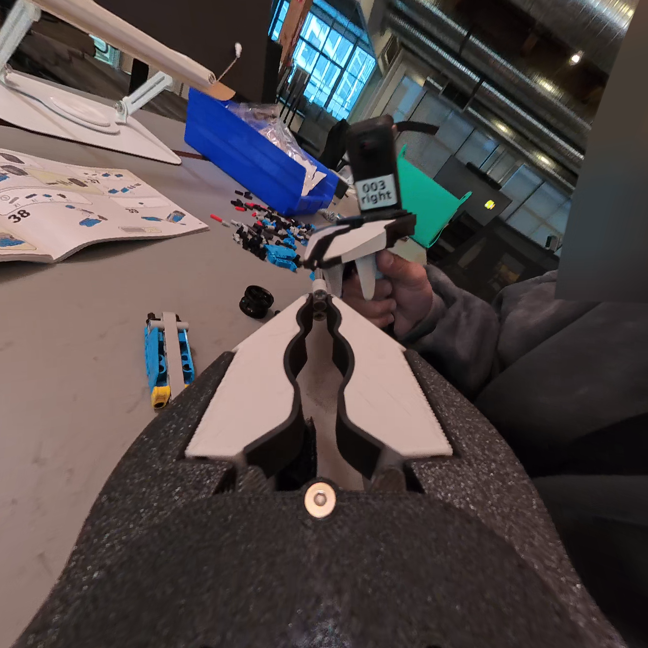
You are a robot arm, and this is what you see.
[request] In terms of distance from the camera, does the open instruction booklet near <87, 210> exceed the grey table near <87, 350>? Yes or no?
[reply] Yes.
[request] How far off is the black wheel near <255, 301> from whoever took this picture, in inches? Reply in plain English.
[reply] The estimated depth of the black wheel near <255, 301> from the camera is 10.6 inches.
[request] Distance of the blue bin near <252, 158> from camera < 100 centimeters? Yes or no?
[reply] Yes.
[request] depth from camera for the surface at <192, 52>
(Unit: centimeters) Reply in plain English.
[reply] The surface at <192, 52> sits 36.5 centimeters from the camera.
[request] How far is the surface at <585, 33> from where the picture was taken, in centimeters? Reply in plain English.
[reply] Looking through the camera, the surface at <585, 33> is about 241.2 centimeters away.
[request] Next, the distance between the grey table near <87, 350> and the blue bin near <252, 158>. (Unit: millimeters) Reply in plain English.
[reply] Going straight from the grey table near <87, 350> to the blue bin near <252, 158> covers 487 millimeters.
